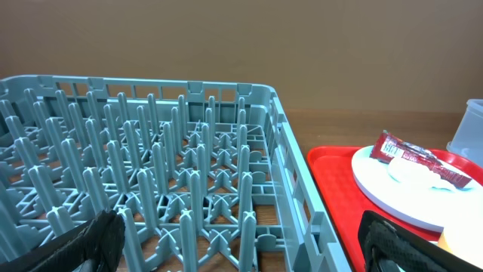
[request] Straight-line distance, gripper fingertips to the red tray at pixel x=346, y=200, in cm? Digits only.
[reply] 30.2
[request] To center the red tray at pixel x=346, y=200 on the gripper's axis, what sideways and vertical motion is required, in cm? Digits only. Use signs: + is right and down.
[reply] 15.0, 16.5
